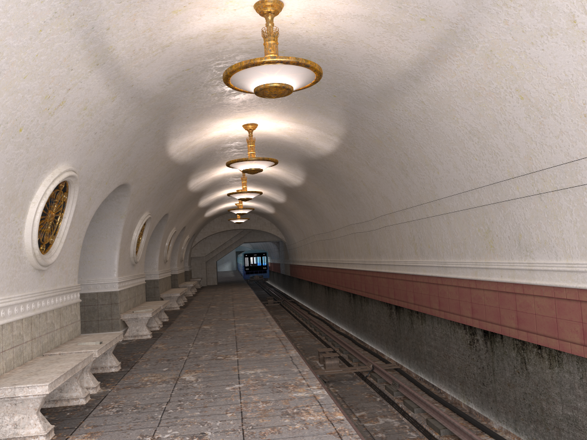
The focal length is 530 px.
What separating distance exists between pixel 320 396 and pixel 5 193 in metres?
3.62

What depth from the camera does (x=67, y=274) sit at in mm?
7138

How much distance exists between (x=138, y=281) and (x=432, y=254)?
283 inches

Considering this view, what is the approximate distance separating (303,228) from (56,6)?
18112 millimetres

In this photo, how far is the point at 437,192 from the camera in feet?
26.3

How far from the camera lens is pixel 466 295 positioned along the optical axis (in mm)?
7727

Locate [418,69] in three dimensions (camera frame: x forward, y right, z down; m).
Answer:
(6.01, 1.42, -1.71)

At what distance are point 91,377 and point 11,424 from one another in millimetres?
1746

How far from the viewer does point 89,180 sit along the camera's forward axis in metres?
7.06

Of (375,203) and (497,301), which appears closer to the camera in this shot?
(497,301)

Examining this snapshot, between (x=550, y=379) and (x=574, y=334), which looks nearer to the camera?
(x=574, y=334)

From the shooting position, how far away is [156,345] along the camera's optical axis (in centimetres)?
940

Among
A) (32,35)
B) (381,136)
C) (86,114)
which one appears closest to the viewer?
(32,35)

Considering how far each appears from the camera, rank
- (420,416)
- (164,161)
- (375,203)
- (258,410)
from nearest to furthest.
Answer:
1. (258,410)
2. (420,416)
3. (164,161)
4. (375,203)

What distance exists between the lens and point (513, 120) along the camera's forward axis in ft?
17.8

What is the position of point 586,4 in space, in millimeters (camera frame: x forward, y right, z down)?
(3811, 2098, -1546)

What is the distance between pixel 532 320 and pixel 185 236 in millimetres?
18520

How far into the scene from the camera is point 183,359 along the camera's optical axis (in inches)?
312

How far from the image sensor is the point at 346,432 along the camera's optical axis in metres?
4.30

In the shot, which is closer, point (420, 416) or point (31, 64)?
point (31, 64)

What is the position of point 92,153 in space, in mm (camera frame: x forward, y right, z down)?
(6645, -2521, -832)

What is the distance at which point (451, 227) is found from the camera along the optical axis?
7.96 metres

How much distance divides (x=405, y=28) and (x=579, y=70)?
1.78 metres
